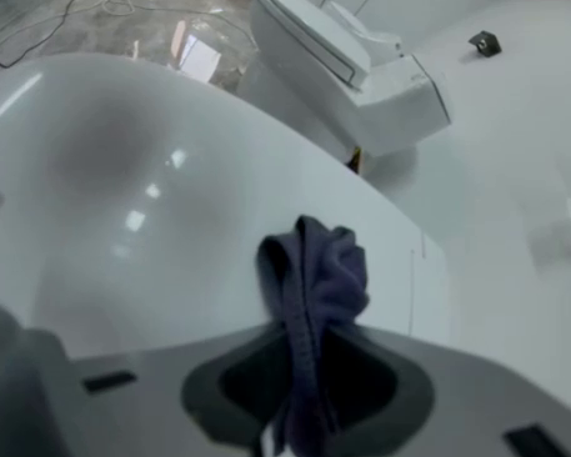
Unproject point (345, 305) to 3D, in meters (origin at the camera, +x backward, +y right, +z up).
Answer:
(-0.102, 0.035, -0.046)

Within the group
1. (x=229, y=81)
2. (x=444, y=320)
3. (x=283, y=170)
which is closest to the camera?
(x=283, y=170)

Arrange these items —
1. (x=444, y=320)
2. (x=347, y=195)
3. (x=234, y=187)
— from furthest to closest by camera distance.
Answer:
1. (x=444, y=320)
2. (x=347, y=195)
3. (x=234, y=187)

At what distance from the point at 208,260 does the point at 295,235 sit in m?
0.053

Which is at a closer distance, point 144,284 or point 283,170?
point 144,284

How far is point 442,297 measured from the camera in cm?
25.1

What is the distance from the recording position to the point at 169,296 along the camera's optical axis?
0.274 feet

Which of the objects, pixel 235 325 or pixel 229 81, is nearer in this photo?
pixel 235 325

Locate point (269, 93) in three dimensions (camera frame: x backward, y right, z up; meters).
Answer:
(-0.598, -0.068, 0.485)

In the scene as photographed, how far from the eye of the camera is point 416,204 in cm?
55.6

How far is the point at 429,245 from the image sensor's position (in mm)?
259

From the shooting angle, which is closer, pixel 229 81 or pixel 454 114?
pixel 454 114

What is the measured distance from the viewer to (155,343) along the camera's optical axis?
0.074m

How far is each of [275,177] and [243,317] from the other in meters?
0.092

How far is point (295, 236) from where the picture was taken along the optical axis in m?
0.116

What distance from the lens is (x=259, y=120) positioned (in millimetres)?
134

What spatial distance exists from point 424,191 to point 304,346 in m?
0.688

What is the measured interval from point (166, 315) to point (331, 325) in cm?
8.5

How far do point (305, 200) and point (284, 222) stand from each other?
0.090 ft

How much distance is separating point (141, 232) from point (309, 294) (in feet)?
0.305

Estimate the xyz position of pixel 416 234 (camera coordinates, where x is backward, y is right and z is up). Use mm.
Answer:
(-239, 193, -8)

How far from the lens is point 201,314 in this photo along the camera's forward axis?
89mm

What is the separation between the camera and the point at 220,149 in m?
0.113
